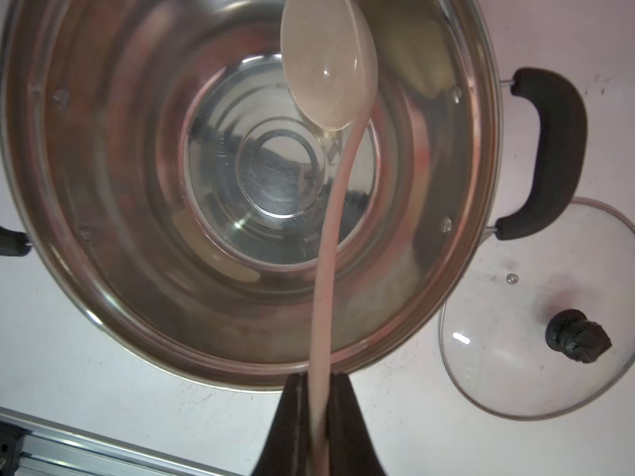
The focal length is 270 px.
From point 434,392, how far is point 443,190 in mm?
252

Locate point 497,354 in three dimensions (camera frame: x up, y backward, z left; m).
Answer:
(-0.126, -0.303, -0.210)

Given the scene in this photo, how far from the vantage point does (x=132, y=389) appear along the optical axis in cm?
30.6

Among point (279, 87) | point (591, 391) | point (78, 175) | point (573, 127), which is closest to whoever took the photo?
point (573, 127)

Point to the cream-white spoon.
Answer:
(328, 74)

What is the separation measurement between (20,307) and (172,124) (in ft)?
0.80

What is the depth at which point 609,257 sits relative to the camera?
0.28 m

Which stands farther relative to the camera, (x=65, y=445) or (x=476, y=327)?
(x=65, y=445)

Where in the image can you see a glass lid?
(549, 308)

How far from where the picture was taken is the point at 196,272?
22.7 centimetres

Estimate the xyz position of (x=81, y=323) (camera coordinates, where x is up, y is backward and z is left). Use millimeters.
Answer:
(-83, -289, 247)

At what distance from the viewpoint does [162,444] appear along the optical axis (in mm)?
320

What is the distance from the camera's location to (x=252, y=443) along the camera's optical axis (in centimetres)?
32.3

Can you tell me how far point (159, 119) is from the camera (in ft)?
0.75

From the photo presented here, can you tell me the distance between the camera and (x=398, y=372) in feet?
1.01

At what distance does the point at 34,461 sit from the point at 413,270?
47.2 centimetres

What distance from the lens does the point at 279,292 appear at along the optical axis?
0.24 metres

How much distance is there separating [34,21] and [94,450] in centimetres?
39.6

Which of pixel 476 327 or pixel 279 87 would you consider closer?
pixel 279 87
